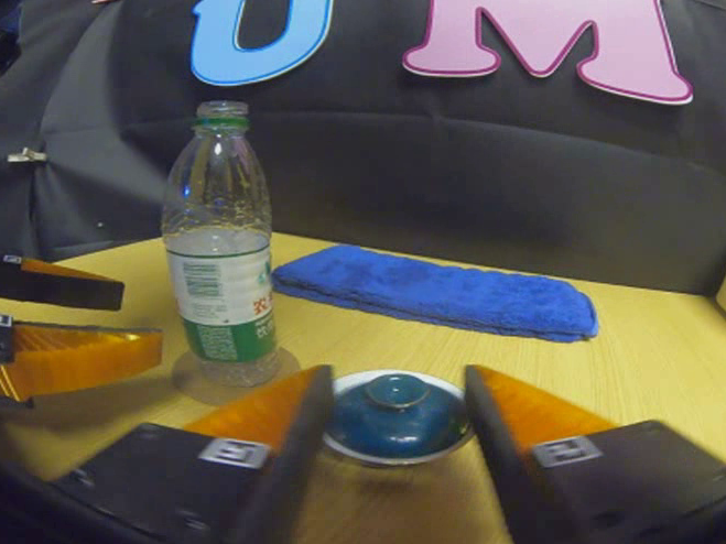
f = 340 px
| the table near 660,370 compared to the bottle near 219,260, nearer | The bottle. |
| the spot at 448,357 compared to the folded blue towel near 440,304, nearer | The spot at 448,357. |
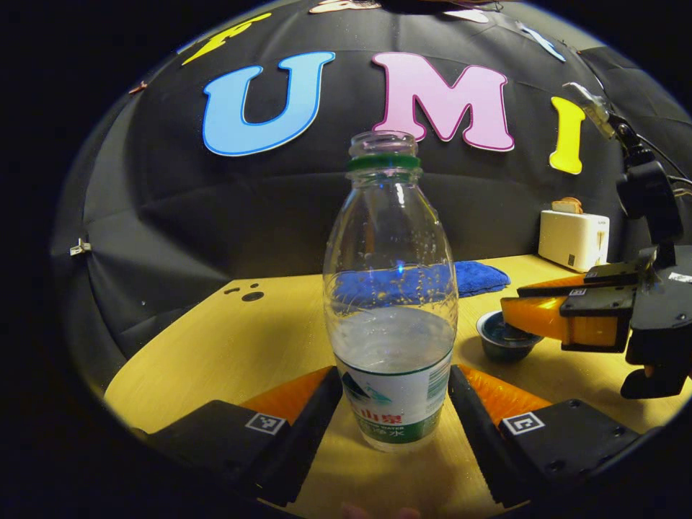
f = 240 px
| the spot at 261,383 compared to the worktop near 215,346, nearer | The spot at 261,383. |
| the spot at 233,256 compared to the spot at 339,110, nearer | The spot at 339,110. |
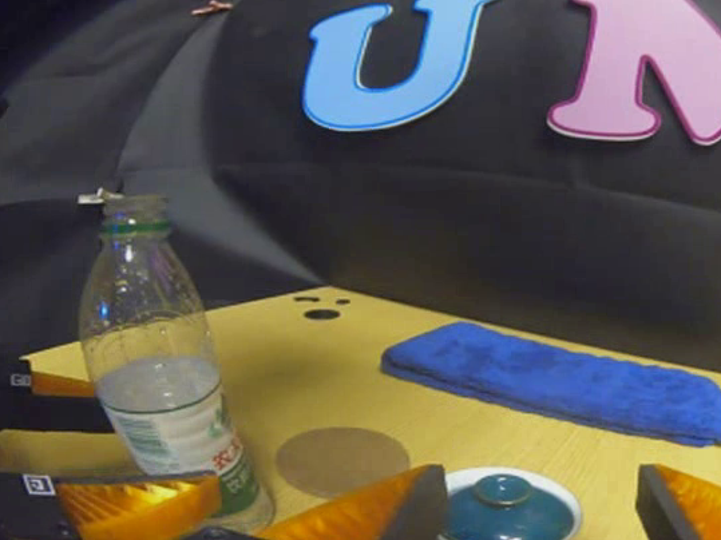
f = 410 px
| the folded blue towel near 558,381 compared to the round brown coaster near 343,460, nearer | The round brown coaster. |
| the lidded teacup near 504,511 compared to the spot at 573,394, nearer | The lidded teacup near 504,511. |
